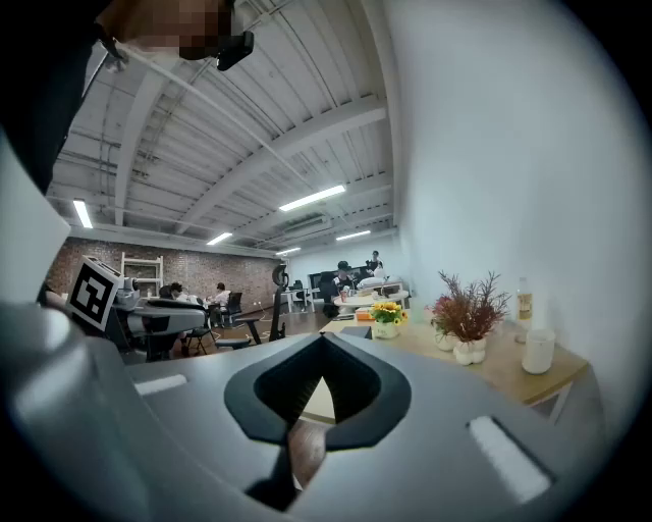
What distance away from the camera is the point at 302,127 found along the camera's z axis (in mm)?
1567

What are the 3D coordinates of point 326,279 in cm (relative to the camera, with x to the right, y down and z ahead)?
(3.0, 45.1, 306.8)

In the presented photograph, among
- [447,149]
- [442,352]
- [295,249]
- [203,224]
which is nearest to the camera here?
[442,352]

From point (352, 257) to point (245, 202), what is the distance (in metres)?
3.692

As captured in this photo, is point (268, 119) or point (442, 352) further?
point (268, 119)

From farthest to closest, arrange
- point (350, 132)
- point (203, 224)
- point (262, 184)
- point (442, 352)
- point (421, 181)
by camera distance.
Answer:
point (203, 224) > point (262, 184) > point (350, 132) > point (421, 181) > point (442, 352)

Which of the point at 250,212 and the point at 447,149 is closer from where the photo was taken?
the point at 447,149

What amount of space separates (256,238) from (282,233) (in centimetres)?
91.8

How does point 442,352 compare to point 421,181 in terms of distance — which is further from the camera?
point 421,181

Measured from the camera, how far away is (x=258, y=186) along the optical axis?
9.104 feet

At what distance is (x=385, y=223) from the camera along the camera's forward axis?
5035 millimetres

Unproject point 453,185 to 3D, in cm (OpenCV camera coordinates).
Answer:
(85.2, -48.0, 77.9)

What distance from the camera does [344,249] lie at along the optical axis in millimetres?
5253

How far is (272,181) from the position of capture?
9.004ft

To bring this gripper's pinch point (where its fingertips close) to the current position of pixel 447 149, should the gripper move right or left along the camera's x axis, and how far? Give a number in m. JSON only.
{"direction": "right", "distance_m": 0.772}

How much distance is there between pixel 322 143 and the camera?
6.634 feet

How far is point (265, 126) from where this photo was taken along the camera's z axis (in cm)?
157.5

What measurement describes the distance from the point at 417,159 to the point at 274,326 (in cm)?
207.6

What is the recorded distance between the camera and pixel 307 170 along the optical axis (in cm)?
258.8

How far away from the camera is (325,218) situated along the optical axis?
4546 millimetres

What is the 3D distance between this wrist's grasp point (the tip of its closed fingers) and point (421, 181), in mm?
1946

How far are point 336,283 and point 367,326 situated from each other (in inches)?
80.30

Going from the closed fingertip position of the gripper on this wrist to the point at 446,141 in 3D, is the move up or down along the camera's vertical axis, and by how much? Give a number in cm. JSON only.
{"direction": "up", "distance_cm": 76.4}

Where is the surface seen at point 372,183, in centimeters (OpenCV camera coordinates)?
(101.5, -160.0, 301.7)

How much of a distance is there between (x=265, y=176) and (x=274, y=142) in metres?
0.923

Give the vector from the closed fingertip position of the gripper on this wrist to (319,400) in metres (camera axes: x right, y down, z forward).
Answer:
(-0.008, 0.335, 0.221)

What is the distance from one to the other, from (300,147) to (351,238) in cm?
386.5
